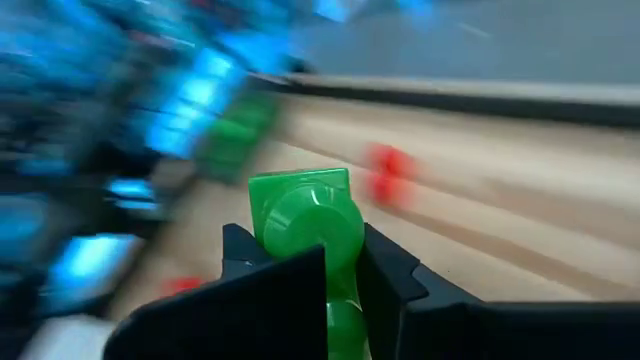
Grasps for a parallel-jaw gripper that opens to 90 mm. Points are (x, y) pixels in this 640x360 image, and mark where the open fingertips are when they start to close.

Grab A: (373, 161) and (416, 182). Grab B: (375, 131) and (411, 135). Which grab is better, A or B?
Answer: A

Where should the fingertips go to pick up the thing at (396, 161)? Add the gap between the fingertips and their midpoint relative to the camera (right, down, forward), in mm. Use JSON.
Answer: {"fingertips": [[377, 207], [415, 146]], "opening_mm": 85, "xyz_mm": [82, -4, 381]}

